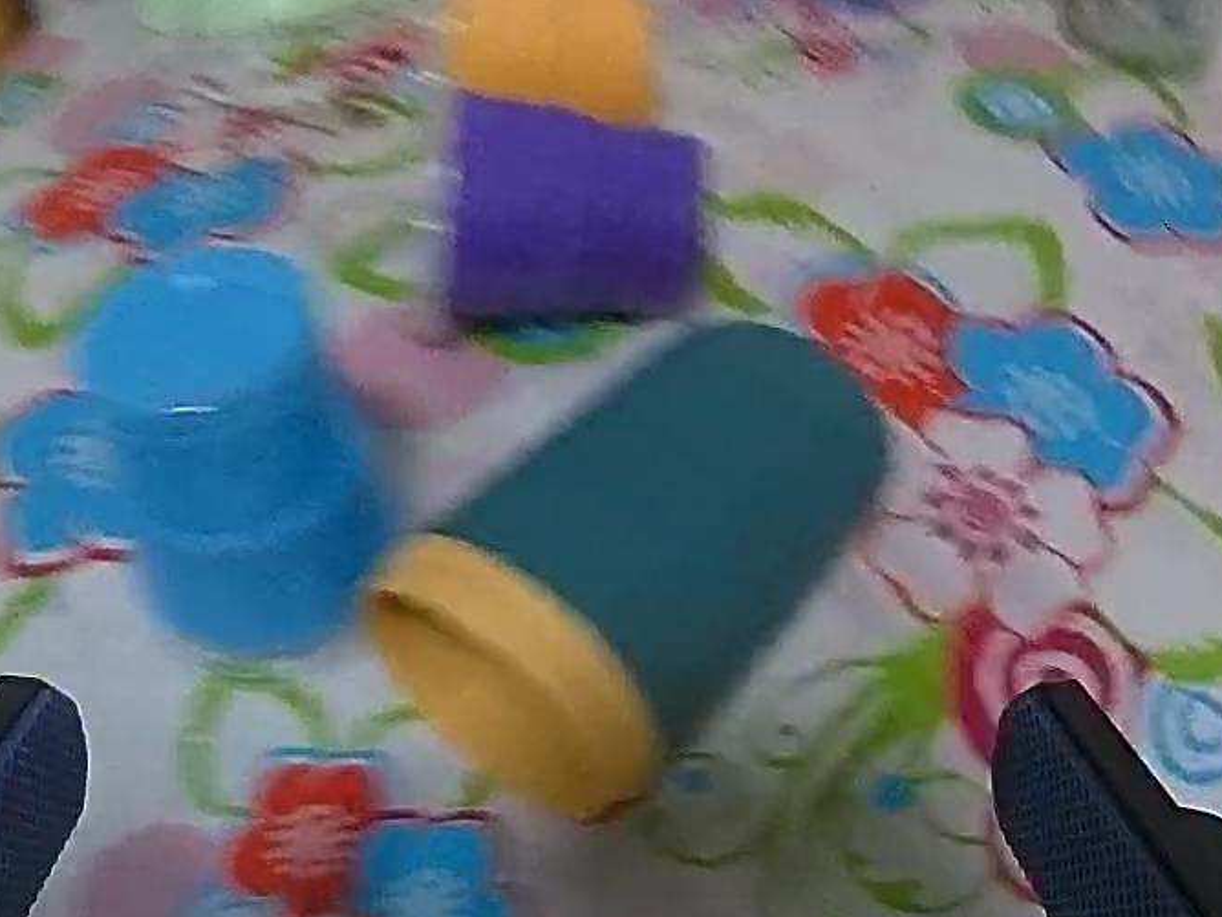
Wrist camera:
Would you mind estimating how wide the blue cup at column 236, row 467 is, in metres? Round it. Best guess: 0.06 m.
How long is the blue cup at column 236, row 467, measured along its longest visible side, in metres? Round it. I'd guess 0.09 m.
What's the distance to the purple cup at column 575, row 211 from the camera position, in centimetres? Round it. 29 cm from the camera.
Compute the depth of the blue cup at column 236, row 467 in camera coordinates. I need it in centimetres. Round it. Maybe 22 cm.
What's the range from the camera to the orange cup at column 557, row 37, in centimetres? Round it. Estimated at 37 cm.
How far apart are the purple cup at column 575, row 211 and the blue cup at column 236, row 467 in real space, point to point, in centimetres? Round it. The distance is about 12 cm.
